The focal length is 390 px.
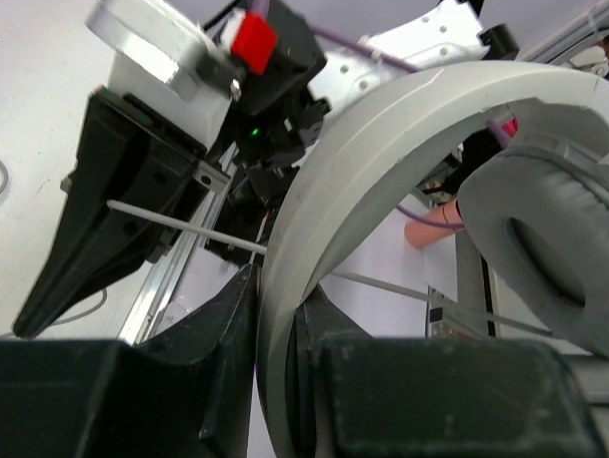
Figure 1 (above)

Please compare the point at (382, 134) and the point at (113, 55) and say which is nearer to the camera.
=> The point at (382, 134)
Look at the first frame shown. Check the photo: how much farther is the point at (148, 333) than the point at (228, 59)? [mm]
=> Around 285mm
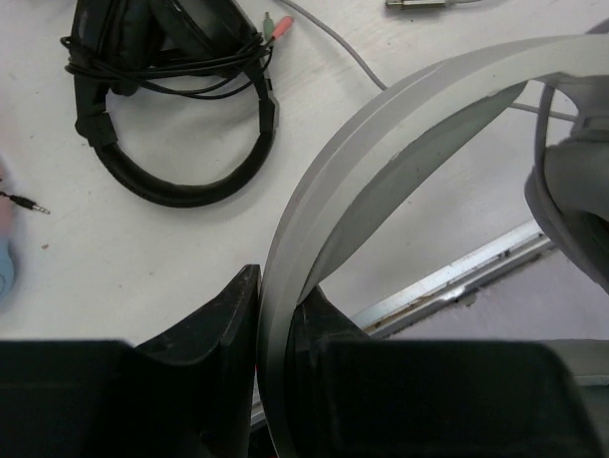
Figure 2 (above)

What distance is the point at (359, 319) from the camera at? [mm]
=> Around 380mm
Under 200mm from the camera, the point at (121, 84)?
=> Nope
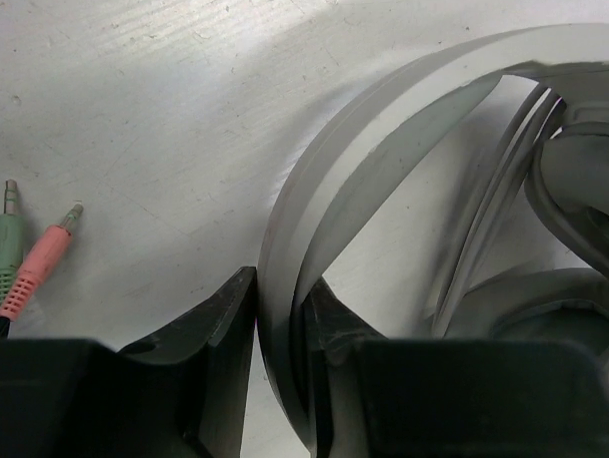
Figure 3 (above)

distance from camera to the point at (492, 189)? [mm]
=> Around 163mm
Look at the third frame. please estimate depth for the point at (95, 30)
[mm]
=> Around 127mm
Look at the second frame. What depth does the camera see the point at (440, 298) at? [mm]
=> Around 375mm
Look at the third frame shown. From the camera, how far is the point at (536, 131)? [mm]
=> Around 141mm
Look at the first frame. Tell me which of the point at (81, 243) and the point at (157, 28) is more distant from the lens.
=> The point at (81, 243)
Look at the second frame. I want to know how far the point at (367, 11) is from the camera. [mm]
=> Around 325mm
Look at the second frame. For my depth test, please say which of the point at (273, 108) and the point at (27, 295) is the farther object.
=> The point at (27, 295)
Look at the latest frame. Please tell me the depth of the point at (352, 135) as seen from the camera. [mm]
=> Around 93mm
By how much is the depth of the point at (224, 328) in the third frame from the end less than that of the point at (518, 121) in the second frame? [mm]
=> 256mm
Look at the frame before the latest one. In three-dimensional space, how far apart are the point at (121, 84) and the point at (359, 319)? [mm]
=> Around 287mm
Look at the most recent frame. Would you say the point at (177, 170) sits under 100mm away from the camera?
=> Nope
